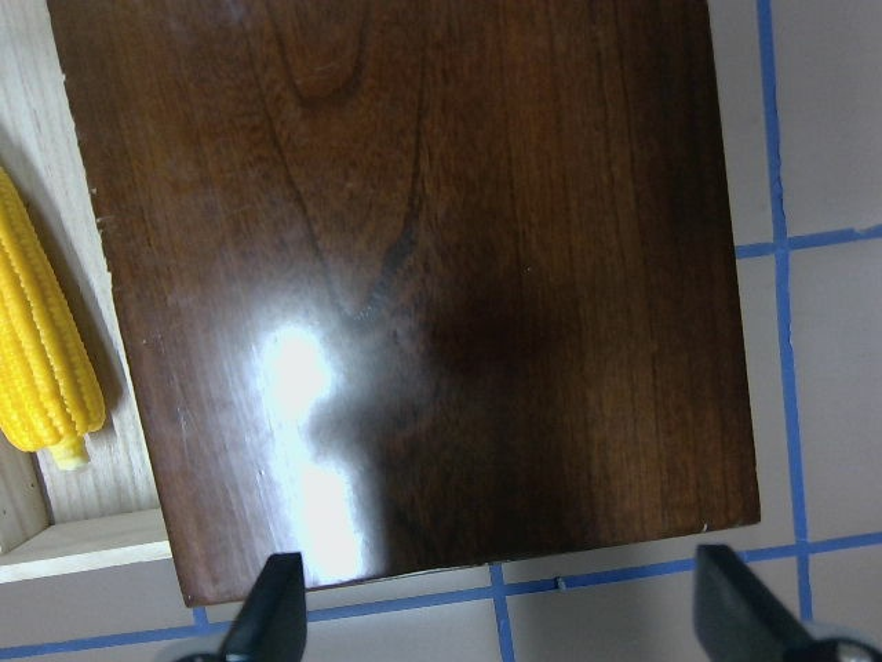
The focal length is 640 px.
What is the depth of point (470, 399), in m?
0.274
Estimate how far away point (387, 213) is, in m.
0.264
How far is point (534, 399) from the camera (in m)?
0.274
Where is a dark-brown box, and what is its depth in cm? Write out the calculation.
Pixel: (415, 276)
Endpoints: (116, 303), (729, 231)
Apparent span = √((729 - 116)² + (303 - 231)²) = 617 px
Physical span ≈ 25.7 cm
Distance from the camera = focal length × physical span / apparent span = 640 × 25.7 / 617 = 26.7 cm
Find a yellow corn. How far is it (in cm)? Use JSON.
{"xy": [42, 346], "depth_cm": 42.3}
